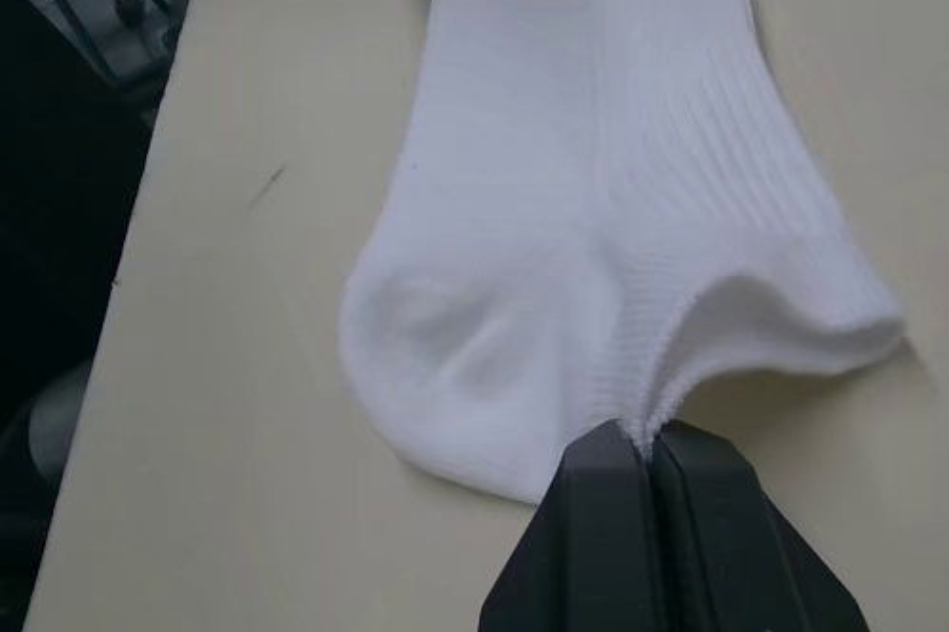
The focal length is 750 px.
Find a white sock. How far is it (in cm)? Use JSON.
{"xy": [495, 311], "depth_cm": 13.6}
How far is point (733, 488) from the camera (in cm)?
7.3
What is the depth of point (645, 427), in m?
0.091
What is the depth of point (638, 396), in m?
0.096
